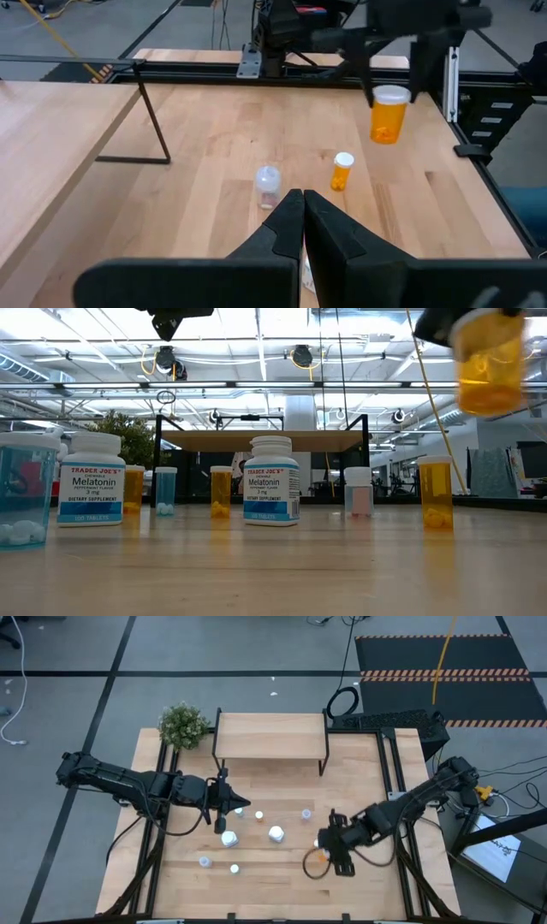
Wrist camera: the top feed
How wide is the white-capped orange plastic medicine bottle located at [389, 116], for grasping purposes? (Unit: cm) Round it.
4cm
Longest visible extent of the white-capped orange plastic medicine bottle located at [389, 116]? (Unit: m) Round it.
0.08m
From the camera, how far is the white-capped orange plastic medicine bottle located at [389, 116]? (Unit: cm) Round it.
35cm
